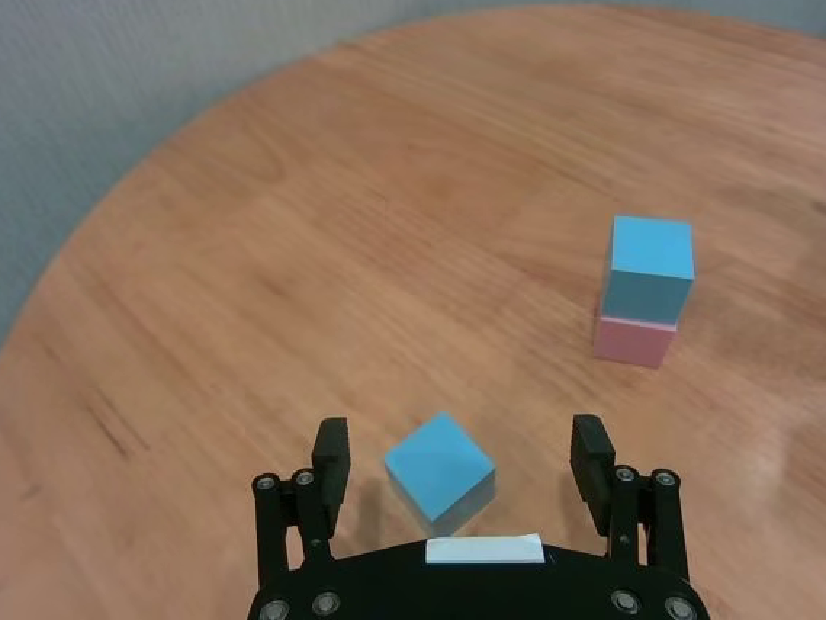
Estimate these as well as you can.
Input: Can I get the width of the cube?
A) 9.2 centimeters
B) 5.4 centimeters
C) 3.2 centimeters
Output: C)
